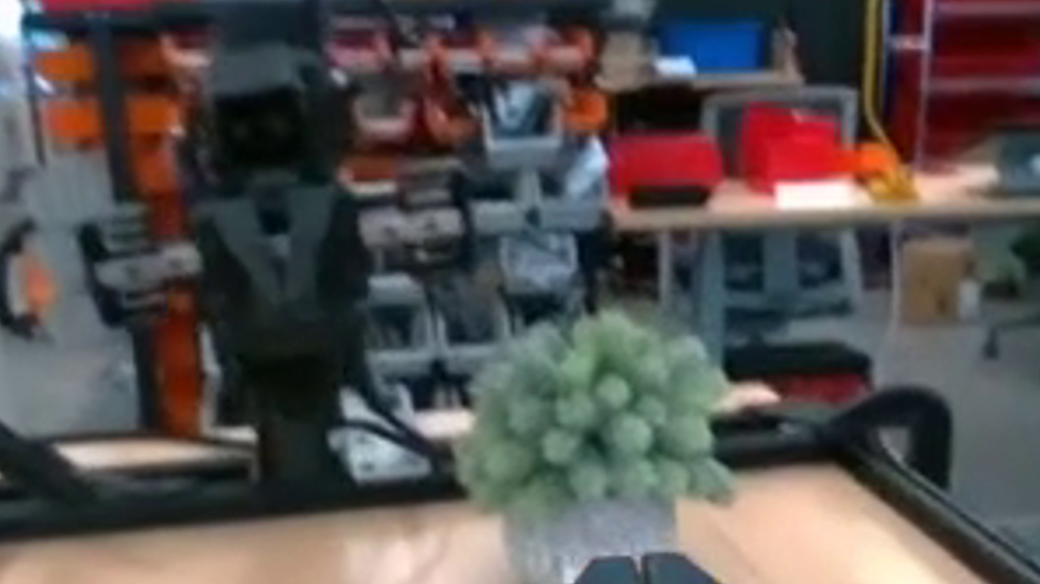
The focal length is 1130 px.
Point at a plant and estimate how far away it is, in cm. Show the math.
Pixel: (600, 396)
Endpoints: (474, 424), (718, 400)
Span in the image = √((718 - 474)² + (424 - 400)²) = 245 px
Physical span ≈ 12.2 cm
Distance from the camera = focal length · physical span / span in the image = 1130 · 12.2 / 245 = 56.3 cm
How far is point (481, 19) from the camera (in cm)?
206.4
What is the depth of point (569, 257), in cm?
221.2
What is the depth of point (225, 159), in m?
0.528
